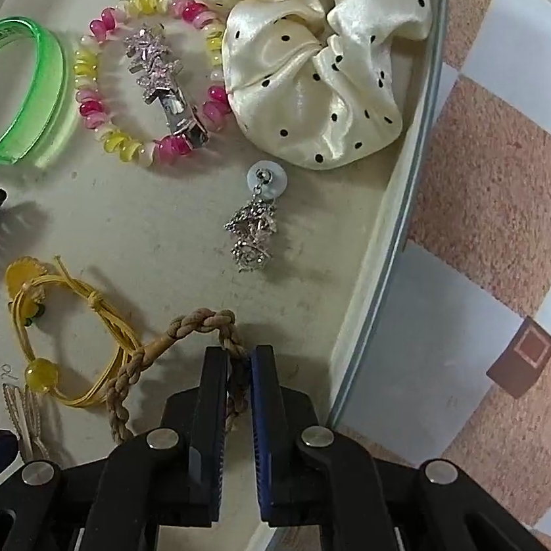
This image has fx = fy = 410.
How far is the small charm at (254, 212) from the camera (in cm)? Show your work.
Real size ≈ 3.5 cm
Opposite edges: (241, 270), (266, 161)
Size in the image = √((266 - 241)² + (270 - 161)²) = 112 px
Distance from the camera = focal length × real size / size in the image = 410 × 3.5 / 112 = 12.8 cm
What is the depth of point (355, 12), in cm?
8.6
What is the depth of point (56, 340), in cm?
14.5
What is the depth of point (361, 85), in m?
0.099
